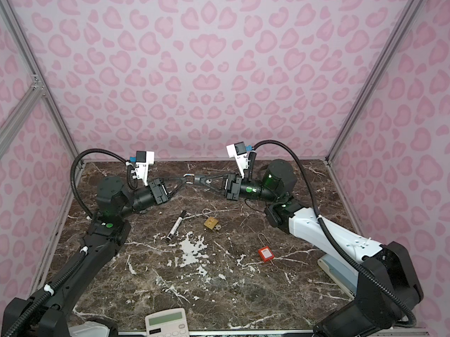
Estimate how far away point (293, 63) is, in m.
0.934
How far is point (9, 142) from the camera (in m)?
0.764
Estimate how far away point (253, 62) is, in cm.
93.4
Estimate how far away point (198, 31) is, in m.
0.857
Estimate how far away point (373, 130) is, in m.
0.995
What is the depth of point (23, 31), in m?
0.834
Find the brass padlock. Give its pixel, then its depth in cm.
(211, 222), 100.1 cm
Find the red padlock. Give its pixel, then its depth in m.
(265, 253), 0.920 m
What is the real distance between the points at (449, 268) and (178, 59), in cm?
101.1
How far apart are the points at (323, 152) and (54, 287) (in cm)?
120.8
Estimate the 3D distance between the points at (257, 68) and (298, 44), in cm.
14.7
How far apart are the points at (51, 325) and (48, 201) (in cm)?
73.9
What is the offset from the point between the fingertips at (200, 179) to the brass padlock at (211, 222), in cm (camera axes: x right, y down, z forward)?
5.2, 15.9, 30.1
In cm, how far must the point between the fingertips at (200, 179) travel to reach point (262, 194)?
16.2
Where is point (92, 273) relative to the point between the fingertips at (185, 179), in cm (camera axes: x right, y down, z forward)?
-18.0, 18.6, -18.0
